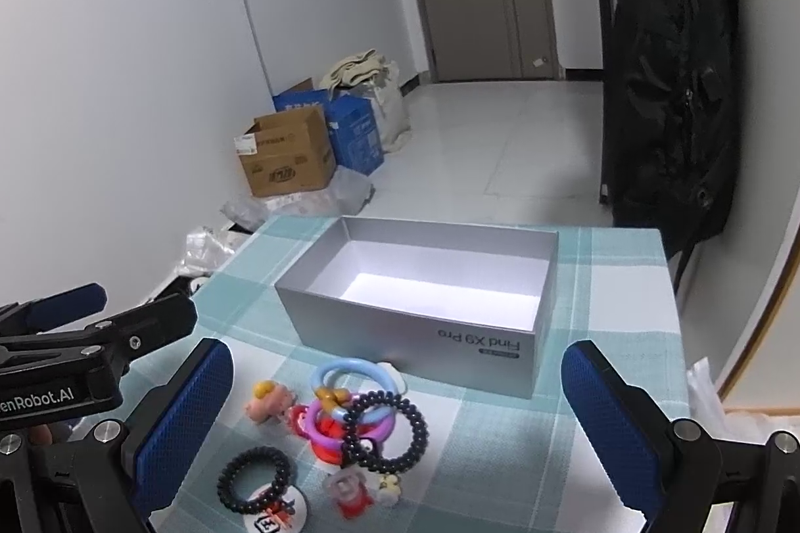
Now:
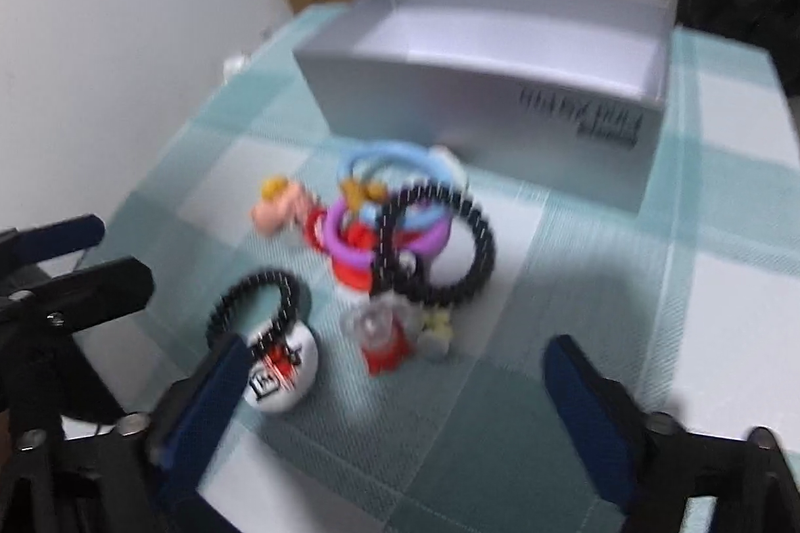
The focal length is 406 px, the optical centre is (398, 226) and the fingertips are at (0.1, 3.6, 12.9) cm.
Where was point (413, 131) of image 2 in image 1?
[364, 349]
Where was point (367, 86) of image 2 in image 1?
[330, 318]
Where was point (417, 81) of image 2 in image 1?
[366, 319]
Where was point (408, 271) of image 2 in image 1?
[367, 450]
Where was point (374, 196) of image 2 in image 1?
[341, 402]
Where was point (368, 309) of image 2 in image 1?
[341, 476]
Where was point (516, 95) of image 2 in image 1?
[435, 331]
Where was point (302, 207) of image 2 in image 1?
[285, 404]
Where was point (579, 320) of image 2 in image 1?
[489, 476]
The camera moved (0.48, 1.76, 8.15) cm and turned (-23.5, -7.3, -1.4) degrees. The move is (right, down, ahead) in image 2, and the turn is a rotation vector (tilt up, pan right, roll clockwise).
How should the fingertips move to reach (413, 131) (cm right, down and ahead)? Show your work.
Match in image 1: (364, 349)
Lens distortion: too large to triangulate
Depth: about 20.3 cm
Right of the camera = (x - centre x) * depth / focal length = (413 - 398) * 20.3 / 406 = 0.8 cm
Down from the camera = (y - centre y) * depth / focal length = (131 - 226) * 20.3 / 406 = -4.8 cm
Offset = (right, down, depth) - fingertips = (0.8, -4.8, 20.3) - (0.1, 3.6, 12.9) = (0.7, -8.4, 7.4) cm
Between the fingers? no
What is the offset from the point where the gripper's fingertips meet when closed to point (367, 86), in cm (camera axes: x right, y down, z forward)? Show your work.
Match in image 1: (330, 318)
Lens distortion: too large to triangulate
Depth: about 19.1 cm
Right of the camera: about -1.5 cm
Down from the camera: about -6.9 cm
Offset = (right, down, depth) - fingertips = (-1.5, -6.9, 19.1) - (0.1, 3.6, 12.9) = (-1.6, -10.5, 6.2) cm
Between the fingers? no
